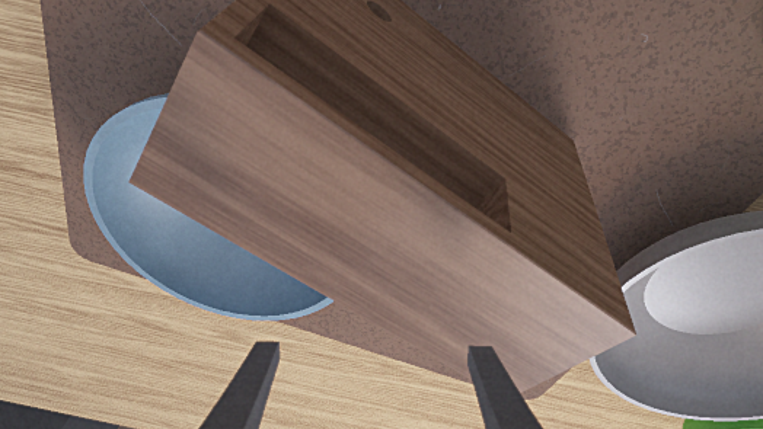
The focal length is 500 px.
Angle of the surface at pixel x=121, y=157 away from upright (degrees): 35
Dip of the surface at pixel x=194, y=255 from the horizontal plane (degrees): 45
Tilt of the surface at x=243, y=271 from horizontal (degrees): 43
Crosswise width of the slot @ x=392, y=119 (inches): 1.2
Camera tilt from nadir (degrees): 39
